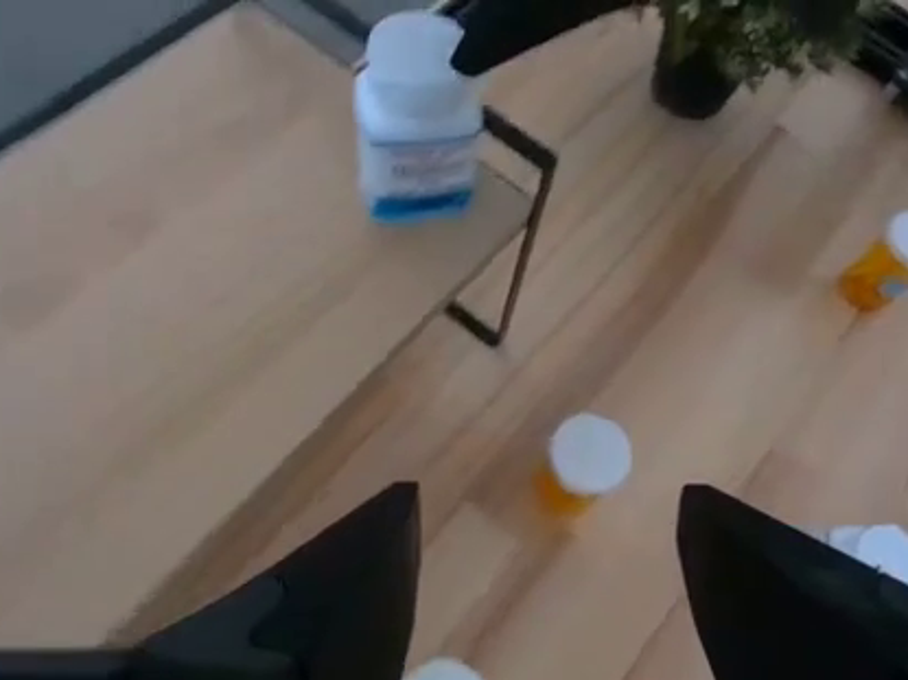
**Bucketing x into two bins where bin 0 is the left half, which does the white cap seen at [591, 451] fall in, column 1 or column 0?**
column 1

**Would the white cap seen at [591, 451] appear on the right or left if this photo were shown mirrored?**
left

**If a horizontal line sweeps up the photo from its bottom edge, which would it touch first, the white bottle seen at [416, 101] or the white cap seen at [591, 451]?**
the white cap

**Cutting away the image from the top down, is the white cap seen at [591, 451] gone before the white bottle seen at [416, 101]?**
no

